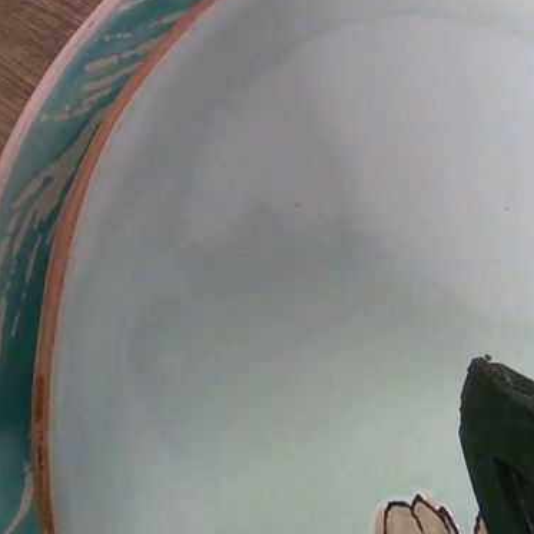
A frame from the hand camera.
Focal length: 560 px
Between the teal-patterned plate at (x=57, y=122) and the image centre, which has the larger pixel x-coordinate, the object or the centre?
the centre
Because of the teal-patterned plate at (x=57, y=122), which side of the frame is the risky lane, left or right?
left
